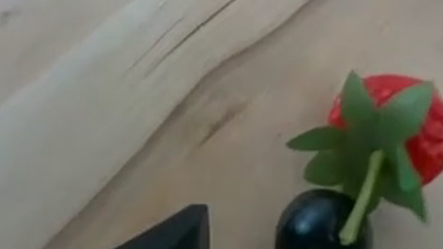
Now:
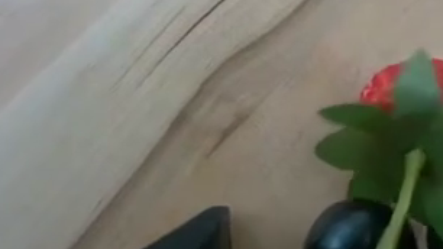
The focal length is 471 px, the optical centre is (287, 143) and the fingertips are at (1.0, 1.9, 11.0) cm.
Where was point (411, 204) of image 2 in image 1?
[372, 195]
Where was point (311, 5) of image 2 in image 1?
[300, 18]
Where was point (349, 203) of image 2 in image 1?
[316, 191]
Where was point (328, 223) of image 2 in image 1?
[298, 208]
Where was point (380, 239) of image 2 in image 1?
[344, 224]
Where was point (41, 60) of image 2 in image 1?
[57, 50]
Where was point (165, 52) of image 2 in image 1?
[169, 51]
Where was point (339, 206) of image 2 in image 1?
[308, 194]
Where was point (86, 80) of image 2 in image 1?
[95, 71]
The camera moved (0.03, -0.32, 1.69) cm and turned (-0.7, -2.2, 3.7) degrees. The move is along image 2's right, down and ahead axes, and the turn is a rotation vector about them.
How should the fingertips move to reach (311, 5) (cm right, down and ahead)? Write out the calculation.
Match in image 1: (300, 18)
Lens distortion: small
Corrected for the turn = (300, 18) rotated by (0.7, 2.2, -3.7) degrees = (310, 10)
Shift in y = 10 - 5 = 5 px, too small to triangulate
Estimated depth ≈ 12.2 cm
Right of the camera = (x - centre x) × depth / focal length = (311 - 287) × 12.2 / 471 = 0.6 cm
Down from the camera = (y - centre y) × depth / focal length = (5 - 143) × 12.2 / 471 = -3.6 cm
From the fingertips = (right, down, depth) - fingertips = (0.6, -3.6, 12.2) - (1.0, 1.9, 11.0) = (-0.4, -5.5, 1.2) cm
If I closed now, would that point be between the fingertips? no
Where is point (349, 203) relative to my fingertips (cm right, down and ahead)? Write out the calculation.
Match in image 1: (316, 191)
Lens distortion: small
Corrected for the turn = (316, 191) rotated by (0.7, 2.2, -3.7) degrees = (337, 183)
Shift in y = 183 - 203 = -20 px
Pixels from centre = 183 - 143 = 40 px
Depth = (focal length × move down - pixels from centre × move ahead) / shift = (471 × (-0.32) - 40 × 1.69) / (-20) = (-150.72 - 67.6) / (-20) = -218.32 / (-20) = 10.9 cm
Right of the camera = (x - centre x) × depth / focal length = (349 - 287) × 10.9 / 471 = 1.4 cm
Down from the camera = (y - centre y) × depth / focal length = (203 - 143) × 10.9 / 471 = 1.4 cm
From the fingertips = (right, down, depth) - fingertips = (1.4, 1.4, 10.9) - (1.0, 1.9, 11.0) = (0.4, -0.5, -0.1) cm
If I closed now, would that point be between the fingertips? yes
